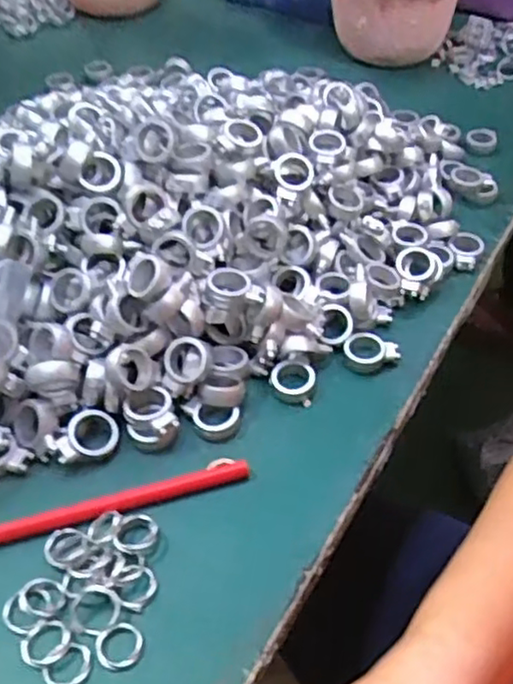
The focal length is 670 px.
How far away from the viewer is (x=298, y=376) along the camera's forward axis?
40.3 cm

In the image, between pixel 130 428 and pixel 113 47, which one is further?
pixel 113 47

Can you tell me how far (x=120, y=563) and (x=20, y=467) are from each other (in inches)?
3.34

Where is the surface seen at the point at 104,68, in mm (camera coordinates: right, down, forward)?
(-146, -267, 682)

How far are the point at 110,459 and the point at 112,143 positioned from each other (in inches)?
7.93

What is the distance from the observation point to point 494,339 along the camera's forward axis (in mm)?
1257

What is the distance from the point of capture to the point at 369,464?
1.185ft

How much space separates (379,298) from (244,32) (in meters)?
0.49

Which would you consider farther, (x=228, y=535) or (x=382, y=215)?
(x=382, y=215)

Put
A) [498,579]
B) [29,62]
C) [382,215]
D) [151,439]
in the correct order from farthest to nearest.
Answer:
1. [29,62]
2. [382,215]
3. [151,439]
4. [498,579]

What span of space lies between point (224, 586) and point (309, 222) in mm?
243

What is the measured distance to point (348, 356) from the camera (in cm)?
40.1

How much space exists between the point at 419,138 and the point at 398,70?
0.570ft

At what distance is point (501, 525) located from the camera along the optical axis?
28.8 centimetres

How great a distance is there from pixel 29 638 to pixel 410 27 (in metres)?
0.58

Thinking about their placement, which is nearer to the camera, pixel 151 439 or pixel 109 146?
pixel 151 439

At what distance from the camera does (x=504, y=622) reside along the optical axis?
251 millimetres

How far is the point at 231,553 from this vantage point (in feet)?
1.07

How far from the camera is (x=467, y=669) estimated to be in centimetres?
23.7

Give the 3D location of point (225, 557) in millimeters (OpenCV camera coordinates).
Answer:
(-15, 106, 326)

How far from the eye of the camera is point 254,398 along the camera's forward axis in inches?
15.49

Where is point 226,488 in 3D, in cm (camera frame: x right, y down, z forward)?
(-1.5, 7.8, 35.3)

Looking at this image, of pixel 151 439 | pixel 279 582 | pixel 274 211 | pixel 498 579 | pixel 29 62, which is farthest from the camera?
pixel 29 62
